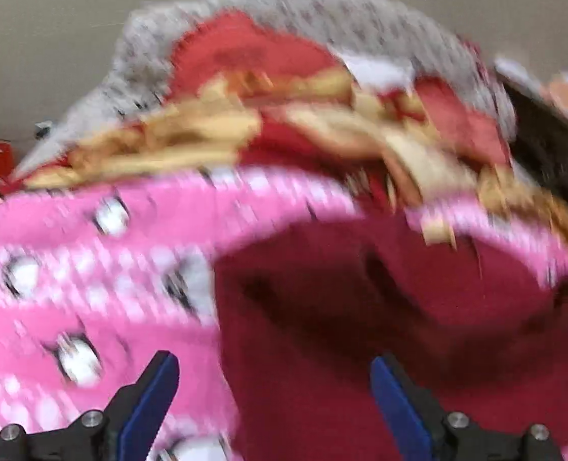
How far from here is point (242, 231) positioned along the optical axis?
0.26m

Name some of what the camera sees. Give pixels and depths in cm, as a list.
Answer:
- pink penguin quilt (48,292): 20.6 cm
- dark red garment (362,342): 20.6 cm

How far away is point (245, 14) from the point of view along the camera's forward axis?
66.6 cm

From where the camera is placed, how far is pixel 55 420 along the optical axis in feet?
0.44

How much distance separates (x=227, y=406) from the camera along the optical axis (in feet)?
0.62

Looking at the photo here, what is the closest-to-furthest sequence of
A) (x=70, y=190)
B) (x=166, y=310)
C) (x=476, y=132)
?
(x=166, y=310)
(x=70, y=190)
(x=476, y=132)

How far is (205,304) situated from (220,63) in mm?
559

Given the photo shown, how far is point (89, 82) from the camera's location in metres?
0.94

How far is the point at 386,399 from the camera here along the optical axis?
0.290 ft

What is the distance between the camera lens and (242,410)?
0.17 metres

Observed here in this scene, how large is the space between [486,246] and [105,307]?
378 millimetres

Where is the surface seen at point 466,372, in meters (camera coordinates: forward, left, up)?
(0.202, -0.151, -0.110)

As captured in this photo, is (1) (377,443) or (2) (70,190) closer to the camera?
(1) (377,443)

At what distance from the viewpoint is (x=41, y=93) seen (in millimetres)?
900

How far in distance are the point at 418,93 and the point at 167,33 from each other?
2.319ft

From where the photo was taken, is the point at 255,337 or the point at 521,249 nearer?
the point at 255,337

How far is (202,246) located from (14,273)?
200mm

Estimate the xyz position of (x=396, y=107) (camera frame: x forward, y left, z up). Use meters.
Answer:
(0.488, -0.194, 0.220)
